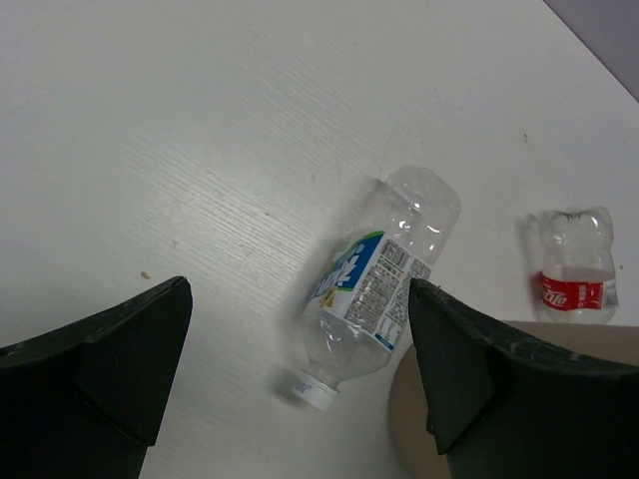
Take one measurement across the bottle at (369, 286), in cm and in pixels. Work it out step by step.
Actual size ~ 19.2 cm
Edge pixels: (311, 403), (428, 170)
Size in pixels = sqrt((428 - 311)**2 + (403 - 170)**2) = 261 px
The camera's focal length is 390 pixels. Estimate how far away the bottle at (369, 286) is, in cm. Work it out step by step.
Depth = focal length * actual size / size in pixels = 390 * 19.2 / 261 = 28.7 cm
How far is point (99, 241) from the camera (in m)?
0.27
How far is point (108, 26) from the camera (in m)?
0.28
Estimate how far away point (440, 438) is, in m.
0.11
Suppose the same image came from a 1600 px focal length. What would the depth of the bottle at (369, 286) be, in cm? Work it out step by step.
Depth = focal length * actual size / size in pixels = 1600 * 19.2 / 261 = 117.7 cm
